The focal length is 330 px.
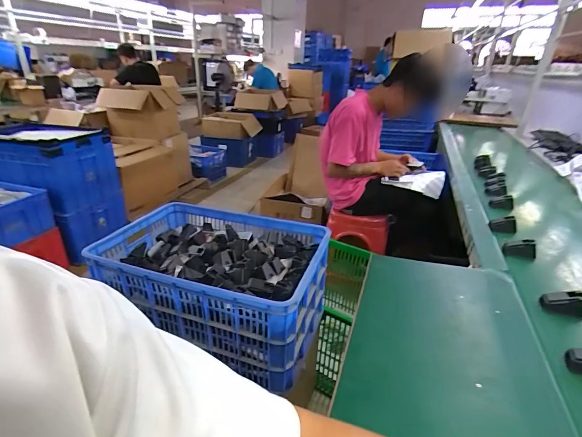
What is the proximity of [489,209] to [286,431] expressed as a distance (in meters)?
1.08

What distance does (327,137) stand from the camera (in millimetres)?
1540

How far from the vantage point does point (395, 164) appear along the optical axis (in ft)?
5.21

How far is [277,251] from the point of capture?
3.133 ft

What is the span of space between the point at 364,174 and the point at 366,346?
1143 millimetres

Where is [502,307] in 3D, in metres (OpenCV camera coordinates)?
(0.396, 0.167, 0.624)

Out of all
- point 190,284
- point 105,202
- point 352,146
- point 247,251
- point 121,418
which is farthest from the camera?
point 105,202

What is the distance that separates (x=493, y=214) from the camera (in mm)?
1078

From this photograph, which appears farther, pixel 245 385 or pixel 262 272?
pixel 262 272

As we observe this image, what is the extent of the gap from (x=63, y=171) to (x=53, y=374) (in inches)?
89.67

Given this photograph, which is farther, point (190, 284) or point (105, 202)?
point (105, 202)

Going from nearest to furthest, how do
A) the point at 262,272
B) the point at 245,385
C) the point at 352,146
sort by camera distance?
the point at 245,385 < the point at 262,272 < the point at 352,146

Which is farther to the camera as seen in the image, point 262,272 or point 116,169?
point 116,169

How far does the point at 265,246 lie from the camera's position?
981 millimetres

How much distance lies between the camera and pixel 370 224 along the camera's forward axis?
164.8 cm

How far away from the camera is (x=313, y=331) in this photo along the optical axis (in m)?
1.03

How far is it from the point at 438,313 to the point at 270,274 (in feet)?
1.33

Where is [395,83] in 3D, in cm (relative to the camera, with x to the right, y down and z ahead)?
(43.4, -55.7, 142.0)

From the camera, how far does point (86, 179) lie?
2.11 metres

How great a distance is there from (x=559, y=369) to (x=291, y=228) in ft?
2.29

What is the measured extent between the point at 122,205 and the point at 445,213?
2.00 metres

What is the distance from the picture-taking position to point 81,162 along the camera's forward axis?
206.2 centimetres

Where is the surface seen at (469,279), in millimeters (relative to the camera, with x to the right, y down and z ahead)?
(376, 130, 704)
